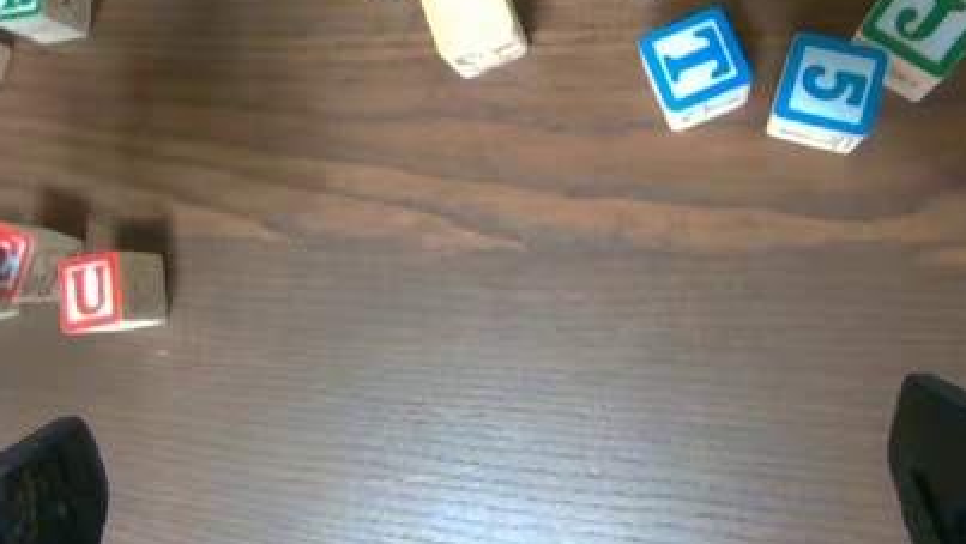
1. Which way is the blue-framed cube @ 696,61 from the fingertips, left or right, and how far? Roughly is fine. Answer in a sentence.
The left/right displacement of the blue-framed cube @ 696,61 relative to the tool tip is 8 cm to the right.
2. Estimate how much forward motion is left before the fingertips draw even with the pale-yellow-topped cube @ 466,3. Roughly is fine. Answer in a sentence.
Along the tool axis, the pale-yellow-topped cube @ 466,3 sits beyond the tool tip by 22 cm.
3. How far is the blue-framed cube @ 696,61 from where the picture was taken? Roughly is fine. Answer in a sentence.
Relative to the camera, the blue-framed cube @ 696,61 sits at a depth of 27 cm.
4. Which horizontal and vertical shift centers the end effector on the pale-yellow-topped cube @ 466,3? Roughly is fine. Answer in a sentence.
For the TCP to aim directly at the pale-yellow-topped cube @ 466,3, the required in-plane correction is 0 cm to the left and 1 cm up.
